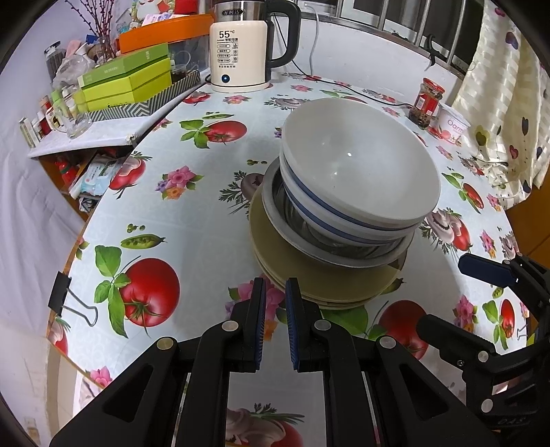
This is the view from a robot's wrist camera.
between the kettle located at <241, 52> and the spot at pixel <351, 214> which is further from camera
Reply in plain English. The kettle located at <241, 52> is the farther one.
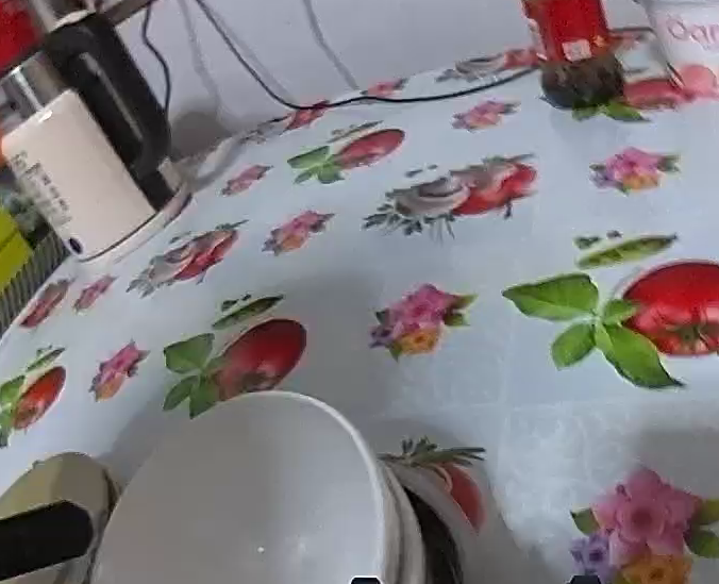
between the spot at pixel <253, 146> and the white bowl located at <248, 555> which is further from camera
Reply in plain English. The spot at pixel <253, 146> is the farther one.
